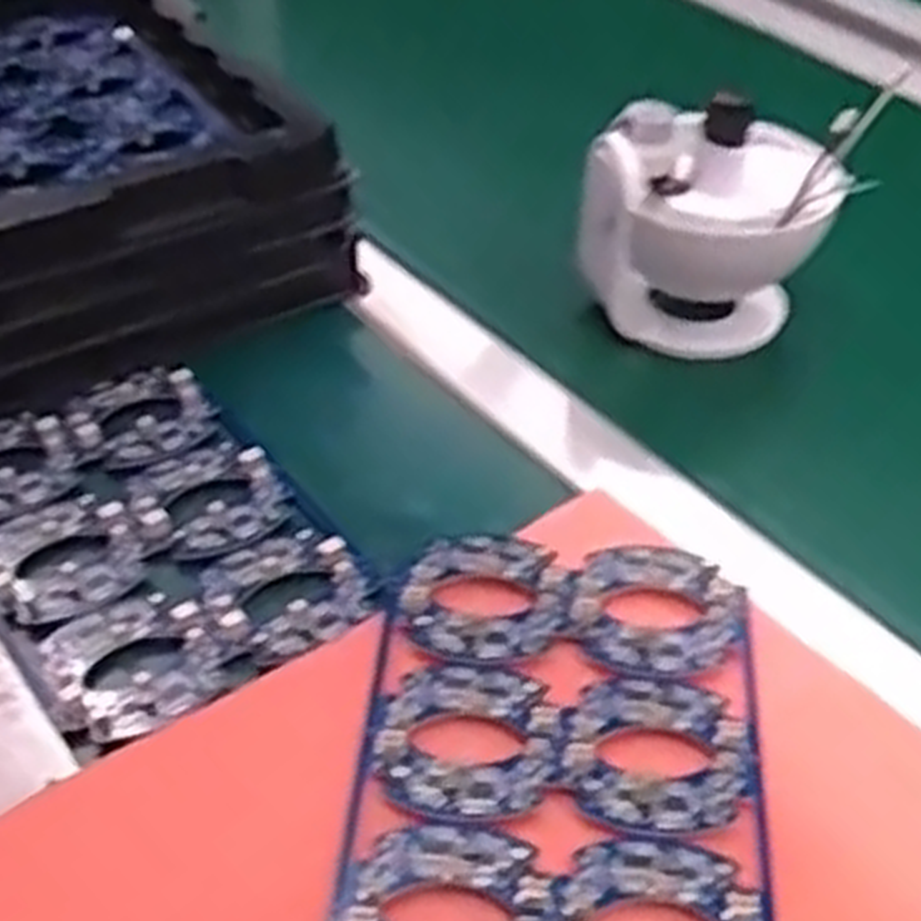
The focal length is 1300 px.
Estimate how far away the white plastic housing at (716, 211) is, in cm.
63.4
